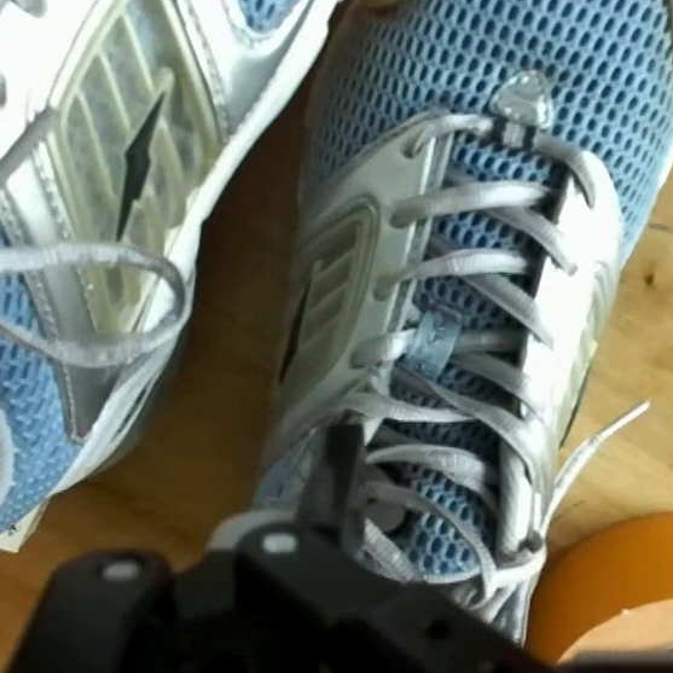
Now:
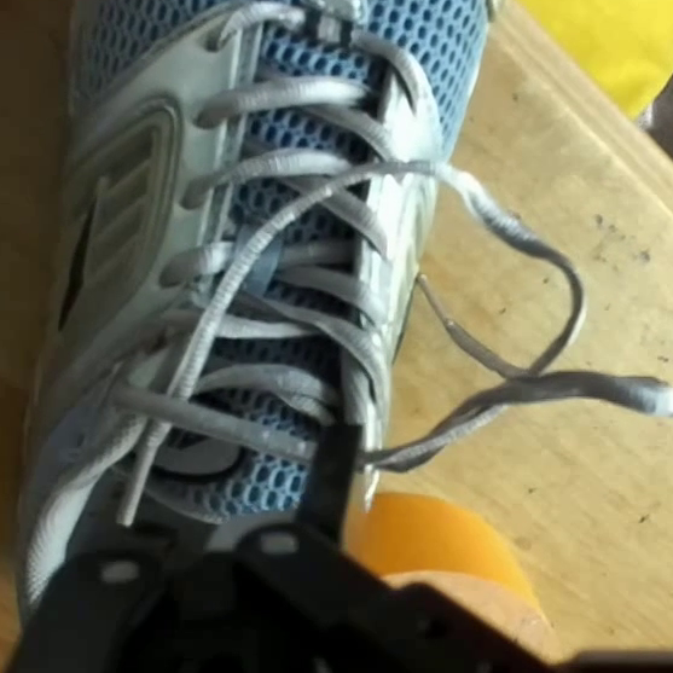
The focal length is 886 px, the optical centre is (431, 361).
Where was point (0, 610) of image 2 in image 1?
hidden
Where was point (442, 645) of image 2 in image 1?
on the gripper
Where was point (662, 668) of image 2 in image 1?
on the gripper
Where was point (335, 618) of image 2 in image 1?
on the gripper
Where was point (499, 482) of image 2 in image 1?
out of view
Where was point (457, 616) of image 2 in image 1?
on the gripper
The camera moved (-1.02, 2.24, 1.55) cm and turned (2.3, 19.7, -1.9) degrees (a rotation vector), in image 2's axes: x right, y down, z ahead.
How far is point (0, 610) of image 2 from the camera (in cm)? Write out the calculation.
Same point in image 1: hidden, so can't triangulate
Estimated depth ≈ 30.6 cm
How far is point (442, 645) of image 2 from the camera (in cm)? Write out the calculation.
Same point in image 1: it moves with the camera, so can't triangulate
Estimated depth ≈ 8.8 cm
